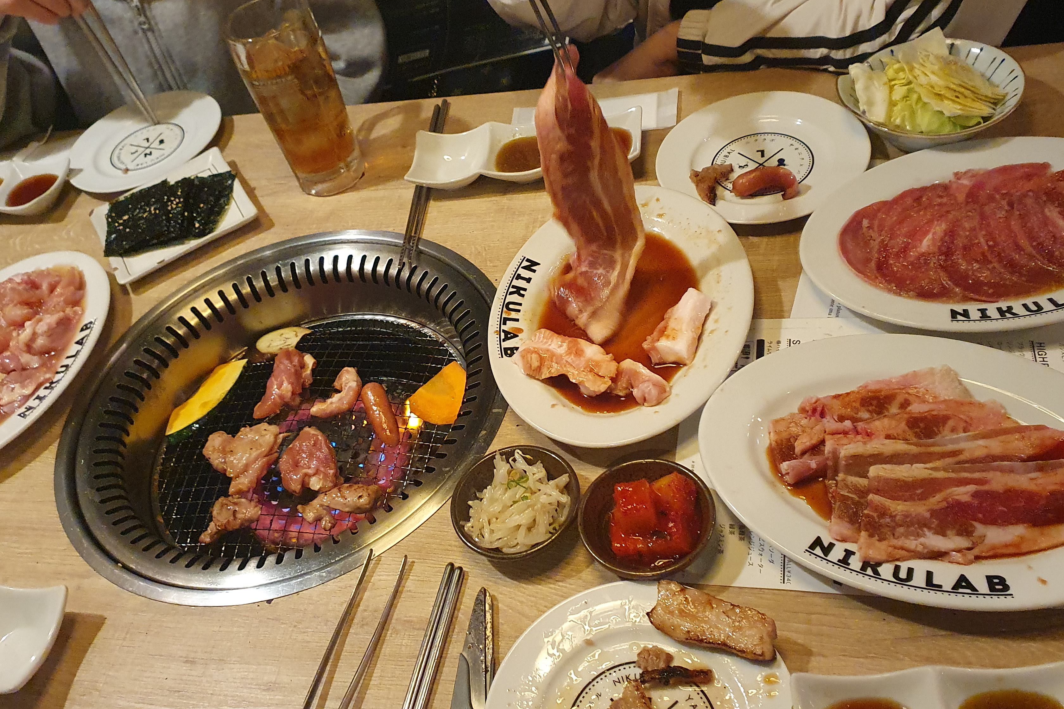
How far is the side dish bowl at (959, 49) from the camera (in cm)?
76.7
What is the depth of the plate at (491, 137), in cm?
84.2
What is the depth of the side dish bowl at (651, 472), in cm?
57.6
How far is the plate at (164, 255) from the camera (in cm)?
89.8
